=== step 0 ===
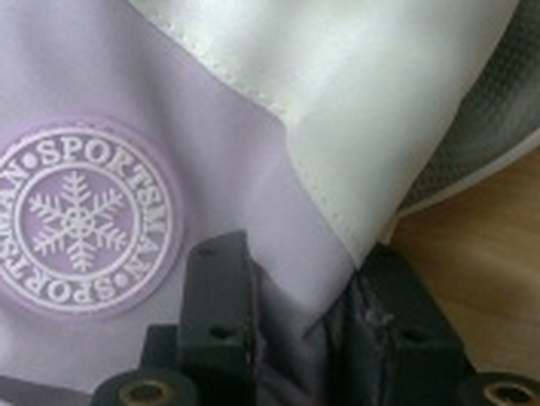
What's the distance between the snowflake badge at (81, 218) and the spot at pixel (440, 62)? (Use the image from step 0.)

4.8 centimetres

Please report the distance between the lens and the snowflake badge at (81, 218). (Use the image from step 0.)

8.5 centimetres

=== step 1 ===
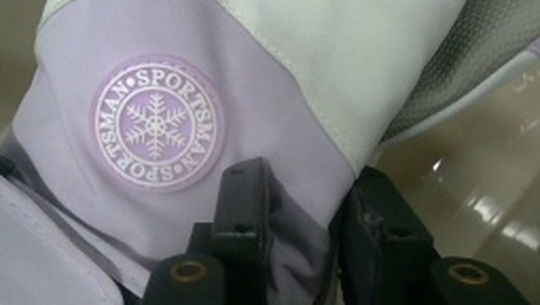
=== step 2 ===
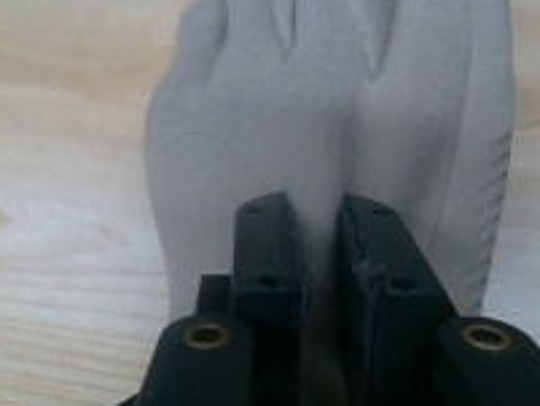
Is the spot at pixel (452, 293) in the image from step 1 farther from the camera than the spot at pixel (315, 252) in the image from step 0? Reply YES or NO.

NO

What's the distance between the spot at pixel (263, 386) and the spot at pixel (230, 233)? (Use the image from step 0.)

2.1 centimetres

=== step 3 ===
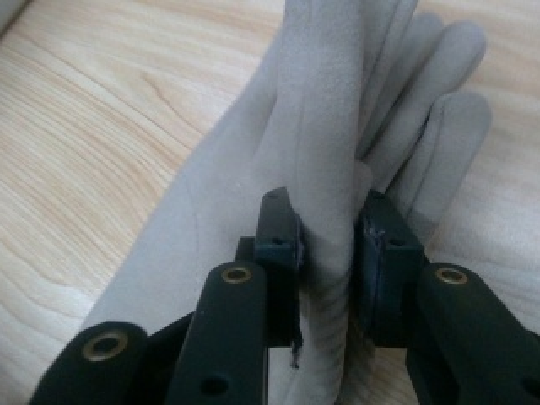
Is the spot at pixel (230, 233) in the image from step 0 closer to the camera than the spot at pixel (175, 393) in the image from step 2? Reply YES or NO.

NO

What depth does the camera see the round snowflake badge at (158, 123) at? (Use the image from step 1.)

8.6 centimetres

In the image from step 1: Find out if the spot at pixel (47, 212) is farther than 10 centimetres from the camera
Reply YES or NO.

NO

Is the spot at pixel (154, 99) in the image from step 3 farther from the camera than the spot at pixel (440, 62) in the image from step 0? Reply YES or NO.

YES

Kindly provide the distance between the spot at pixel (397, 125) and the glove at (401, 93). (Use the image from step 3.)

1.2 centimetres

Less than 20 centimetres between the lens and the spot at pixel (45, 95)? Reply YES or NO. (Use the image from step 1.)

YES

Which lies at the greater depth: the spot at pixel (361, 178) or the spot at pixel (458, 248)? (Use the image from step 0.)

the spot at pixel (458, 248)

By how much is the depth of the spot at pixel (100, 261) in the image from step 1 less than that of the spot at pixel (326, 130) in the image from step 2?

5.3 centimetres

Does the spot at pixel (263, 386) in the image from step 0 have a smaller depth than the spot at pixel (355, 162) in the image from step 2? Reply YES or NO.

YES

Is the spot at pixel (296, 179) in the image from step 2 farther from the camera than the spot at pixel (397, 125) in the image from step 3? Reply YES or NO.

YES

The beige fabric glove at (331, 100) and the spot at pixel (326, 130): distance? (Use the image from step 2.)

1.3 centimetres

